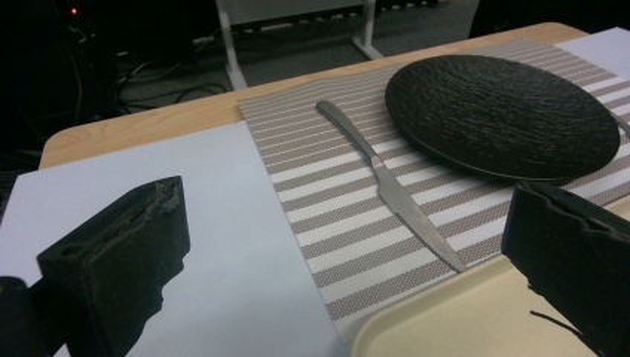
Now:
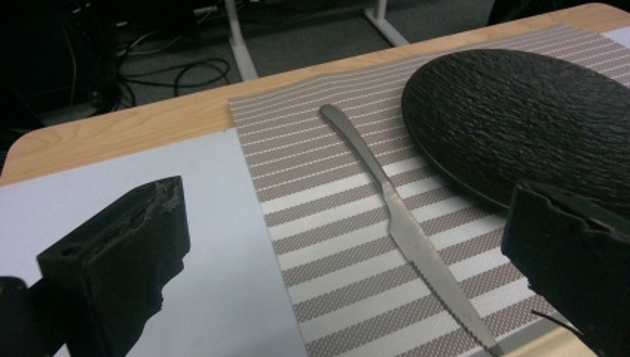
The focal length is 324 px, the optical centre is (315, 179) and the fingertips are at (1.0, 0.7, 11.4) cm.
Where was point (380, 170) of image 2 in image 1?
[369, 148]
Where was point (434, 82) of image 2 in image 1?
[412, 81]
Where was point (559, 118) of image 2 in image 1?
[516, 106]
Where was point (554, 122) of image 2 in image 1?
[513, 110]
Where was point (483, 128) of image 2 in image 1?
[454, 115]
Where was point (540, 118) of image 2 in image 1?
[501, 107]
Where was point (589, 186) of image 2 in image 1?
[539, 154]
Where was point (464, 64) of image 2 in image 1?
[437, 67]
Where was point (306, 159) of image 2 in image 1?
[307, 142]
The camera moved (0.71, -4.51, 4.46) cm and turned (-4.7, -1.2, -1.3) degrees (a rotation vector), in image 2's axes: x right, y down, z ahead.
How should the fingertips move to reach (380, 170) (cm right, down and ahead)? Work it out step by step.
In image 1: (369, 148)
Lens distortion: small
Corrected for the turn = (369, 148) rotated by (4.7, 1.2, 1.3) degrees = (378, 122)
Parallax in y = 122 - 170 = -48 px
Pixels from centre = 122 - 179 = -57 px
Depth = (focal length * move down - pixels from centre * move ahead) / parallax = (324 * (-4.51) - (-57) * 4.46) / (-48) = (-1461.24 - (-254.22)) / (-48) = -1207.02 / (-48) = 25.1 cm
Right of the camera = (x - centre x) * depth / focal length = (380 - 315) * 25.1 / 324 = 5.0 cm
Down from the camera = (y - centre y) * depth / focal length = (170 - 179) * 25.1 / 324 = -0.7 cm
From the fingertips = (right, down, depth) - fingertips = (5.0, -0.7, 25.1) - (1.0, 0.7, 11.4) = (4.0, -1.4, 13.7) cm
Between the fingers? no
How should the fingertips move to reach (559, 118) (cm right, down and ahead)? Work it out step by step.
In image 1: (516, 106)
Lens distortion: small
Corrected for the turn = (516, 106) rotated by (4.7, 1.2, 1.3) degrees = (532, 81)
Parallax in y = 81 - 118 = -37 px
Pixels from centre = 81 - 179 = -98 px
Depth = (focal length * move down - pixels from centre * move ahead) / parallax = (324 * (-4.51) - (-98) * 4.46) / (-37) = (-1461.24 - (-437.08)) / (-37) = -1024.16 / (-37) = 27.7 cm
Right of the camera: about 21.2 cm
Down from the camera: about -5.2 cm
From the fingertips = (right, down, depth) - fingertips = (21.2, -5.2, 27.7) - (1.0, 0.7, 11.4) = (20.2, -5.9, 16.3) cm
Between the fingers? no
